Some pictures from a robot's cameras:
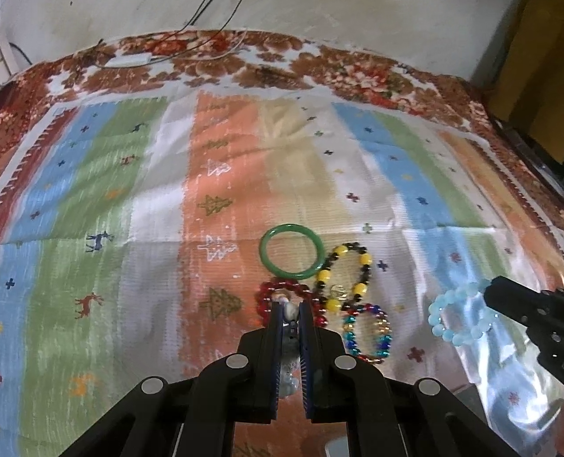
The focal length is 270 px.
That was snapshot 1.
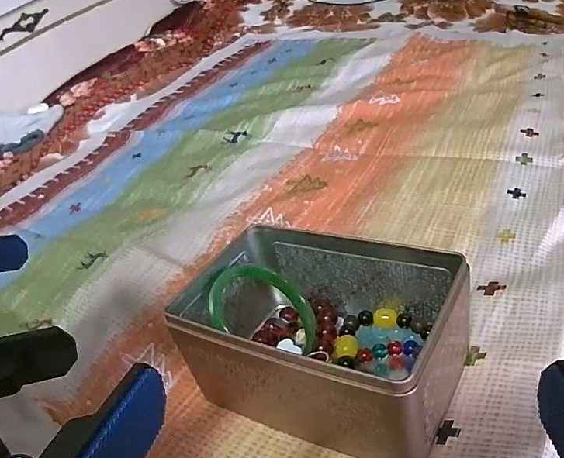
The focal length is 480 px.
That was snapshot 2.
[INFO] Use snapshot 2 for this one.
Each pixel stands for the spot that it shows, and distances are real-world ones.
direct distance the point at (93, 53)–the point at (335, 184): 95.0 centimetres
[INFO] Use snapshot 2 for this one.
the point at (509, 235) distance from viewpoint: 33.4 centimetres
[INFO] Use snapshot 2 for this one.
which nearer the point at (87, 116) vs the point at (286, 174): The point at (286, 174)
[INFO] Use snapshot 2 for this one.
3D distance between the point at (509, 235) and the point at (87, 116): 75.2 centimetres
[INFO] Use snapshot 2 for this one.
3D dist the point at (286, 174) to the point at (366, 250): 23.1 centimetres
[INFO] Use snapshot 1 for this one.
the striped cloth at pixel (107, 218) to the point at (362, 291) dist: 31.6 centimetres
